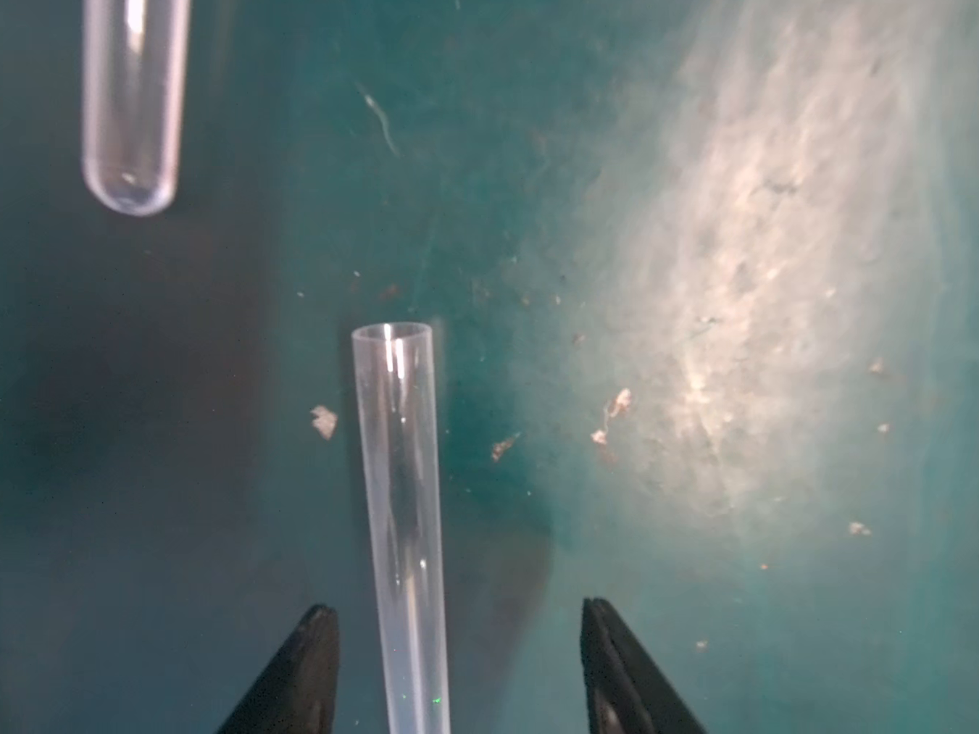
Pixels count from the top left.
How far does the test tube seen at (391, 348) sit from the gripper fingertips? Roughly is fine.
roughly 2 inches
